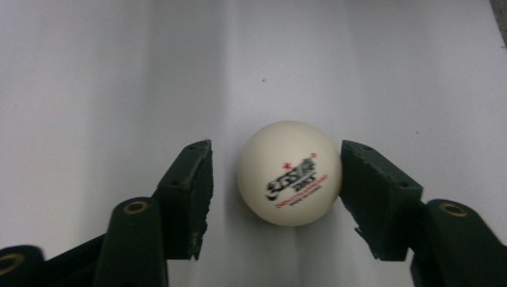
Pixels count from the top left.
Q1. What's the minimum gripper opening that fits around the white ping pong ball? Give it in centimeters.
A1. 3.9 cm

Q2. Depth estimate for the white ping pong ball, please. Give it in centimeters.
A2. 9.1 cm

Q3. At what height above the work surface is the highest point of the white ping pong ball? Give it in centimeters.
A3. 3.0 cm

